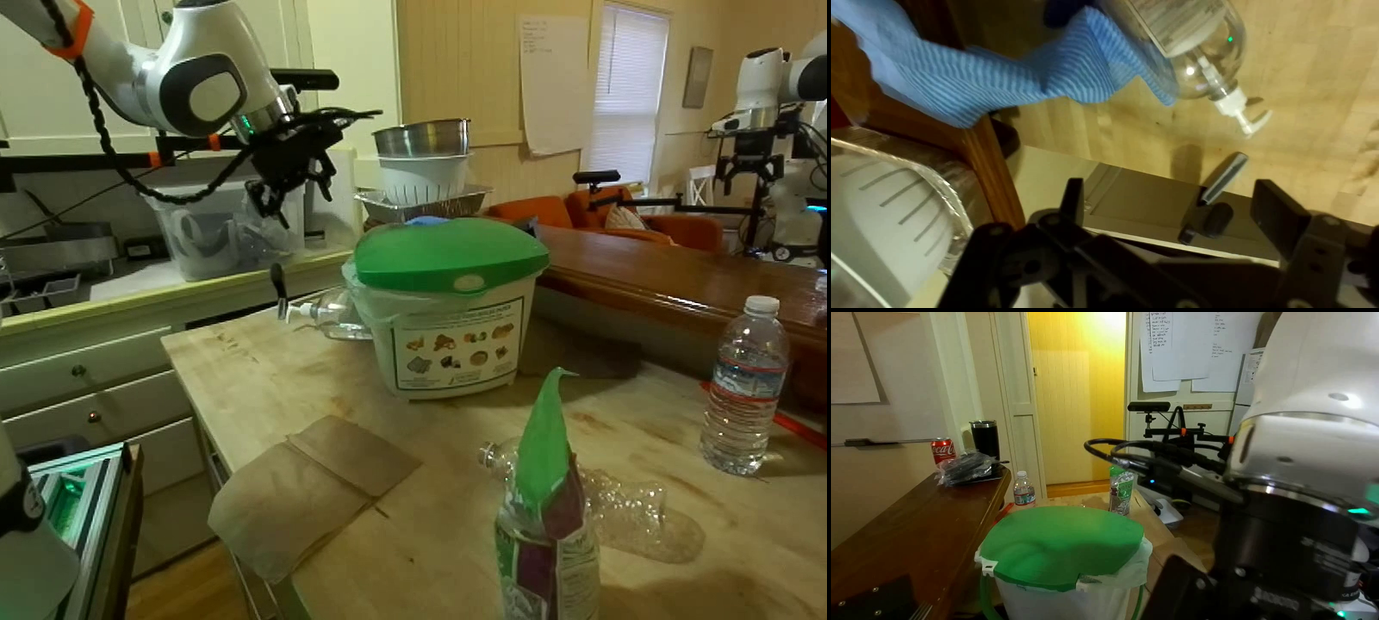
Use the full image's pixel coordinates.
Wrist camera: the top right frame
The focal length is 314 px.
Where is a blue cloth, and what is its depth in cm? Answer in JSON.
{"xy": [1002, 81], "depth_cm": 27.5}
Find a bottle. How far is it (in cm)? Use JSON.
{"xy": [1199, 43], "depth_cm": 28.4}
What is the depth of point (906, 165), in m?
0.361
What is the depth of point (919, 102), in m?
0.332
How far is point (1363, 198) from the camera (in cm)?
37.2
